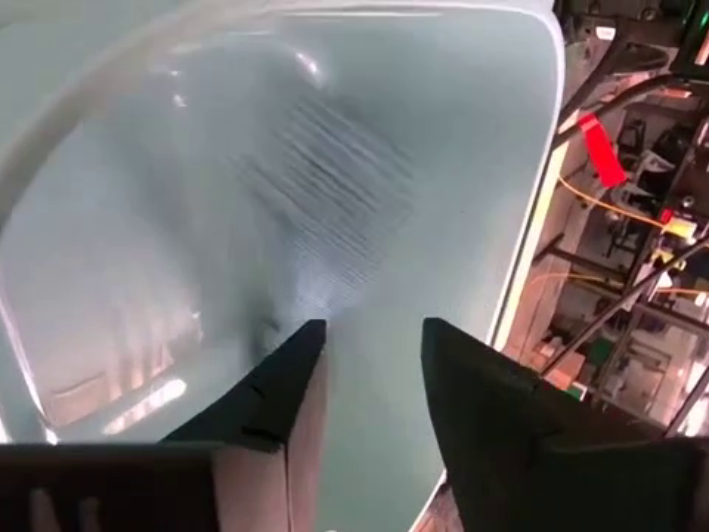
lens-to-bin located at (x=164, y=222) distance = 131 mm
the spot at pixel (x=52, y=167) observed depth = 102 mm
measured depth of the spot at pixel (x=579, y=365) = 4604 mm
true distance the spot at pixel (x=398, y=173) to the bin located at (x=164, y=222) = 75 mm
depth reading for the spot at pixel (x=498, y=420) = 71 mm
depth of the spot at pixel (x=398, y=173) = 159 mm
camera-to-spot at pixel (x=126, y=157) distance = 114 mm
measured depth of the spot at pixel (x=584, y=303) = 4485 mm
